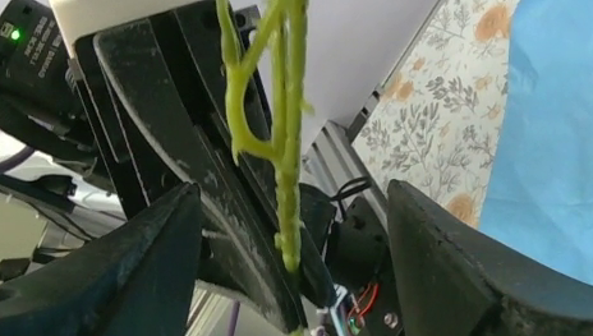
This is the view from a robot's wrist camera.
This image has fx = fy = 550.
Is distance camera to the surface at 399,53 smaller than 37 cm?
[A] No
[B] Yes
A
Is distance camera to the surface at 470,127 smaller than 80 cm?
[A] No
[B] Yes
B
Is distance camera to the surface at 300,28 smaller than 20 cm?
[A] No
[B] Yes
B
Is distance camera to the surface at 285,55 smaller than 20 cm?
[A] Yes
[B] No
A
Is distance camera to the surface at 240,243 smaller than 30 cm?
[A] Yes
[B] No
A
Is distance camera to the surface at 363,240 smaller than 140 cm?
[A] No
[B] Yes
B
